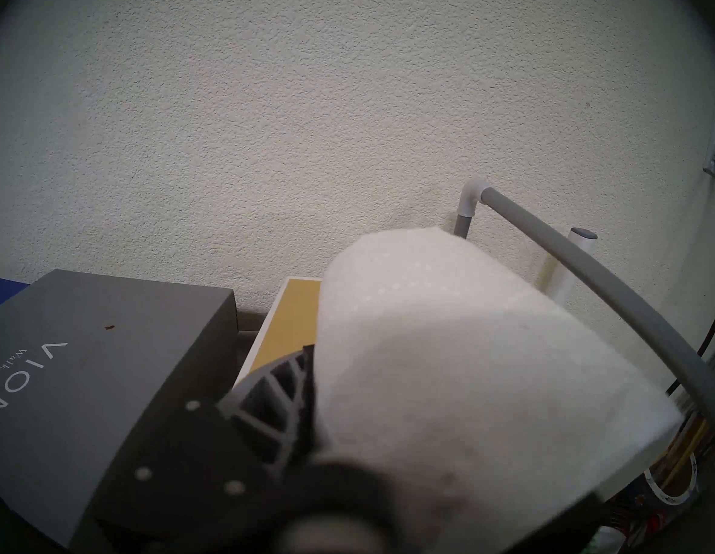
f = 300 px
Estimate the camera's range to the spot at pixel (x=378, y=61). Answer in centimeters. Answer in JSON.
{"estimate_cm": 22.4}
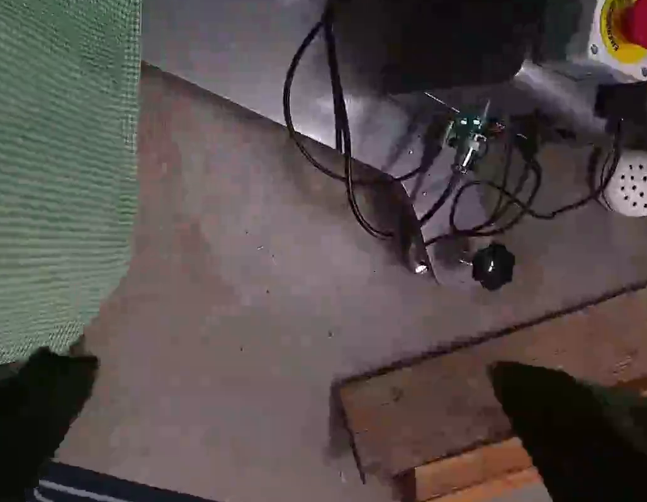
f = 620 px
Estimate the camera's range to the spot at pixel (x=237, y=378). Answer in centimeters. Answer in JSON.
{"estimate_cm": 84.9}
